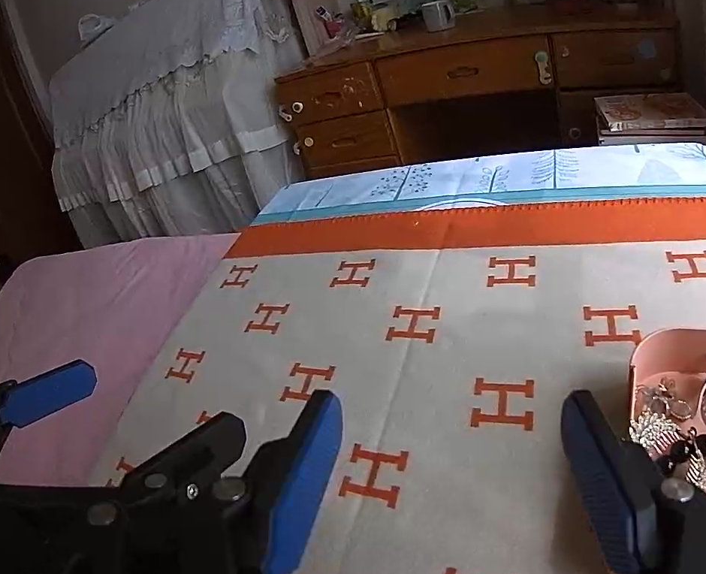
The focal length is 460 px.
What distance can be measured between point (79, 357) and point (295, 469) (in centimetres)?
97.9

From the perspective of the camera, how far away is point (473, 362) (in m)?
0.353

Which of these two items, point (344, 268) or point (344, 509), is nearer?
point (344, 509)

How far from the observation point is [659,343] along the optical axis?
0.825 feet

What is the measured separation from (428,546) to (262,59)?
1527 millimetres

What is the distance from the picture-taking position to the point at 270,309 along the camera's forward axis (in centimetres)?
51.1

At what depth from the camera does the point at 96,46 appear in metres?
1.707

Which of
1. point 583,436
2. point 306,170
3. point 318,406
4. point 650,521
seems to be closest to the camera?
point 650,521

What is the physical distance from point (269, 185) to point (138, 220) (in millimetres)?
729

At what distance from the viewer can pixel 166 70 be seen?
4.859 feet

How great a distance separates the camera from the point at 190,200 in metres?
1.696

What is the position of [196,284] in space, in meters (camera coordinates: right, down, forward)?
(-0.316, -0.004, 0.884)

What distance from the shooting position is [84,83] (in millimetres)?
1784

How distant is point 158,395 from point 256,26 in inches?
52.54

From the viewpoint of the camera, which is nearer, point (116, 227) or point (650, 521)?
point (650, 521)

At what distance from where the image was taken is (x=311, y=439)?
102 mm

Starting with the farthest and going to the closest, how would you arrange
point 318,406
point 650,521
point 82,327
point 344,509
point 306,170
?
point 306,170, point 82,327, point 344,509, point 318,406, point 650,521

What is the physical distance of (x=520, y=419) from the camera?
0.299 m

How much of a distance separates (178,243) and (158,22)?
1046 millimetres

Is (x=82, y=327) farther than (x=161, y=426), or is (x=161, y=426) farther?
(x=82, y=327)

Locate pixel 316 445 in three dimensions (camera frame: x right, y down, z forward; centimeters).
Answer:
(-0.9, 3.7, 10.2)

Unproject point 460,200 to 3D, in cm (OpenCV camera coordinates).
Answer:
(13.0, -10.7, 54.5)

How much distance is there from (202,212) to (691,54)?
1.699m
